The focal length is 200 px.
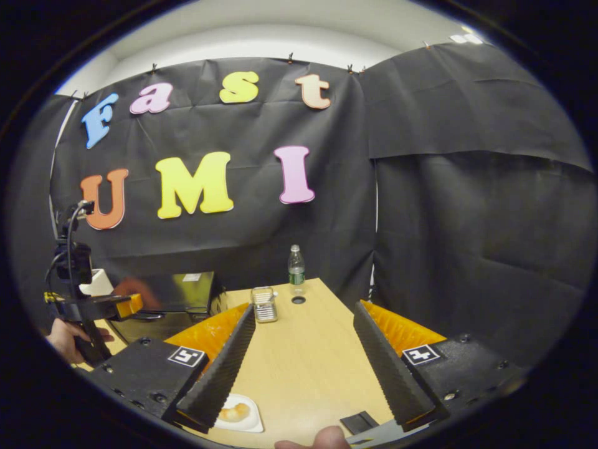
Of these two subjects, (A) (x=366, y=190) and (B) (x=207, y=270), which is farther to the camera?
(A) (x=366, y=190)

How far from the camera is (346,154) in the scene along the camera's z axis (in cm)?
103.2

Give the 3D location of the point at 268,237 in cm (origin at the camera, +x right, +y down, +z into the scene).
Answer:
(-14.4, 6.9, 94.5)

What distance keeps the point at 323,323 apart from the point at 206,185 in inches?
31.50

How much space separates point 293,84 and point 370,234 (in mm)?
1127

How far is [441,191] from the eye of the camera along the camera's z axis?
703mm

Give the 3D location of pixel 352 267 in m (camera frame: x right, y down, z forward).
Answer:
(0.316, 0.288, 1.122)

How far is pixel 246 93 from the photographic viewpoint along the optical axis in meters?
0.835

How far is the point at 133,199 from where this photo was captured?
27.24 inches

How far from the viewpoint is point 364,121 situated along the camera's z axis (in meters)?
1.031

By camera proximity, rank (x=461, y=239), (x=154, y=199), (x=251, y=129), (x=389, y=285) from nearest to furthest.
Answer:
(x=461, y=239) < (x=154, y=199) < (x=251, y=129) < (x=389, y=285)

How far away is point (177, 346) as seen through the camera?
6.7 centimetres

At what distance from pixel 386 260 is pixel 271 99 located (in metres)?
1.208

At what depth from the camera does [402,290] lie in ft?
3.040

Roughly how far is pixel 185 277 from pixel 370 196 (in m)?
0.998

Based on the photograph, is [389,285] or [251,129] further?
[389,285]

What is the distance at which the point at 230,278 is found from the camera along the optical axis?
2.954 feet

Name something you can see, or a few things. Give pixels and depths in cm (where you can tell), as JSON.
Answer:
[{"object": "oven", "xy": [169, 297], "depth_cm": 40.6}, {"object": "plate", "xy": [254, 421]}]
